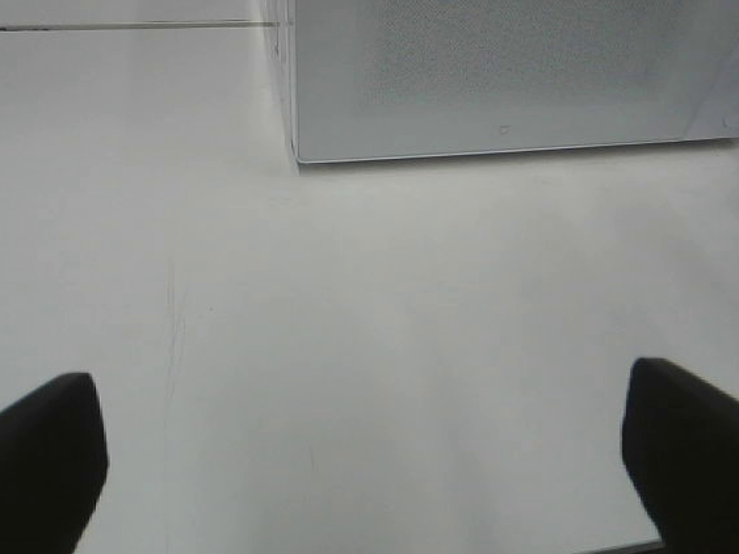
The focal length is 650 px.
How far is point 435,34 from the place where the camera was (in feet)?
1.472

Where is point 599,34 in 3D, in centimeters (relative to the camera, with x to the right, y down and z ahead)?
(16.8, -17.8, 47.2)

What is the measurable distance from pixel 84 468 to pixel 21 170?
48.7cm

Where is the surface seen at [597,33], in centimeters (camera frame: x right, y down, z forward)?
(16.7, -17.8, 47.1)

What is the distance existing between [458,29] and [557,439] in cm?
28.1

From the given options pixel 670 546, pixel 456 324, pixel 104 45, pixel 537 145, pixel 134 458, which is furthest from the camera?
pixel 104 45

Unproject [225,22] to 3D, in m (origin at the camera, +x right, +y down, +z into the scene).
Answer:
(-0.153, -0.270, 0.683)

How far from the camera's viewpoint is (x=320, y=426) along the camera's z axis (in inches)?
15.72

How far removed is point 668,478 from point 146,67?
24.64 inches

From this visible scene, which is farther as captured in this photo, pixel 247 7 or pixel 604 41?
pixel 247 7

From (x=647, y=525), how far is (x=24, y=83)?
0.615 meters

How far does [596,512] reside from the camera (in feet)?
1.233

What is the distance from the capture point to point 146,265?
1.541 ft

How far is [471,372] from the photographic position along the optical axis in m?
0.429

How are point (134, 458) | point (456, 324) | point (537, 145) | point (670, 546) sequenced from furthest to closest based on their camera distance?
point (537, 145)
point (456, 324)
point (134, 458)
point (670, 546)

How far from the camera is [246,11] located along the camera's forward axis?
2.302 ft

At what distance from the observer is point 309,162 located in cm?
52.5

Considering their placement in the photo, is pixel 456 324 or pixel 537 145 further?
pixel 537 145

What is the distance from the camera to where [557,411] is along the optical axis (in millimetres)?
415

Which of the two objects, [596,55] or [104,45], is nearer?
[596,55]

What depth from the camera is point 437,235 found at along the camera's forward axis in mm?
504

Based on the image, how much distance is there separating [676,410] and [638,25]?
0.445 metres

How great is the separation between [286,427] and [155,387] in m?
0.087
